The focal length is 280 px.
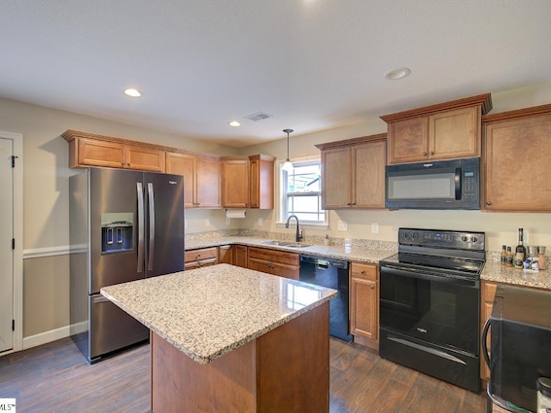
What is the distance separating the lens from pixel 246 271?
87.3 inches

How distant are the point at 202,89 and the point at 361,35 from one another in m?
1.47

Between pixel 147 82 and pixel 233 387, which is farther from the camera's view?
pixel 147 82

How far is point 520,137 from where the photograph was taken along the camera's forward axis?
2.26 metres

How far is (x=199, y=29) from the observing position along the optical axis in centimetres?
172

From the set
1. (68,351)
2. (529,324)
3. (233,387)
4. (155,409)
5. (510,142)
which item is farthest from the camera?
(68,351)

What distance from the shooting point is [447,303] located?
7.45ft

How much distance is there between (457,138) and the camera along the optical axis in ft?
8.11

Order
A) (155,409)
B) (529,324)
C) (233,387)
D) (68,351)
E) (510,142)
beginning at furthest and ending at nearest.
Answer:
(68,351) > (510,142) > (155,409) > (233,387) > (529,324)

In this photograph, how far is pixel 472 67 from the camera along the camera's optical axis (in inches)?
82.8

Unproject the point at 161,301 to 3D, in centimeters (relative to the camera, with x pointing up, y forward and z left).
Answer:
(-52, 155, 61)

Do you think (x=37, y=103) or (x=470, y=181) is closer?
(x=470, y=181)

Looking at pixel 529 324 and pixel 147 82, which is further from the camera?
pixel 147 82

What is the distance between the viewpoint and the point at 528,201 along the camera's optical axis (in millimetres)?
2232

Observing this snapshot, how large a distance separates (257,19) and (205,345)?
169cm

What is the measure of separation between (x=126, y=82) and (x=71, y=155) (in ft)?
4.24

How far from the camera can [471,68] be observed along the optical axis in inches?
83.3

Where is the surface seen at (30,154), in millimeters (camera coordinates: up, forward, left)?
(542, 2984, 2529)

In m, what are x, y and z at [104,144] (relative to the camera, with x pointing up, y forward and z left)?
(0.68, 3.14, 1.87)

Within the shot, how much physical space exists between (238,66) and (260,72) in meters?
0.19

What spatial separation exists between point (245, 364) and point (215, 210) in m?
3.57

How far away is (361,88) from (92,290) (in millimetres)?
3109

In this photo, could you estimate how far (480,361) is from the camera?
2.13 m
